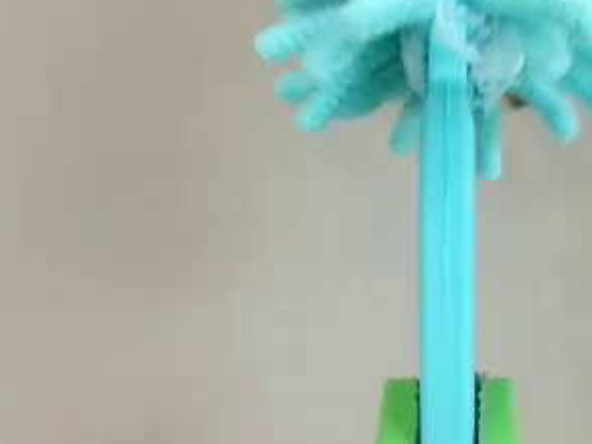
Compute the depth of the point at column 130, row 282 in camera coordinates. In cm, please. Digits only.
43

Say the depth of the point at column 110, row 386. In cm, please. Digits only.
42

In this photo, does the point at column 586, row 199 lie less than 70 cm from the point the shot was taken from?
Yes.

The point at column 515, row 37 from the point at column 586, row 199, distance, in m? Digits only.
0.41

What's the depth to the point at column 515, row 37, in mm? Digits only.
129

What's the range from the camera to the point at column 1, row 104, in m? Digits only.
0.43

